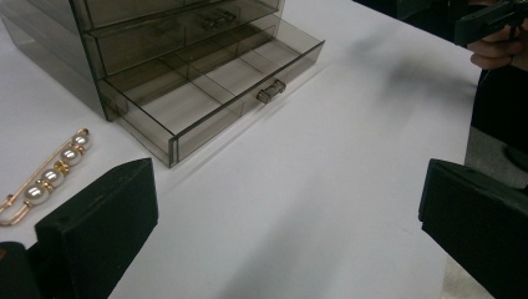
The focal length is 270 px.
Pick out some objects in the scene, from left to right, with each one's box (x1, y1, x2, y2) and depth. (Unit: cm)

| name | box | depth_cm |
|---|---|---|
| transparent gray drawer organizer | [0, 0, 324, 167] | 23.7 |
| pearl brooch pin | [0, 128, 91, 227] | 16.5 |

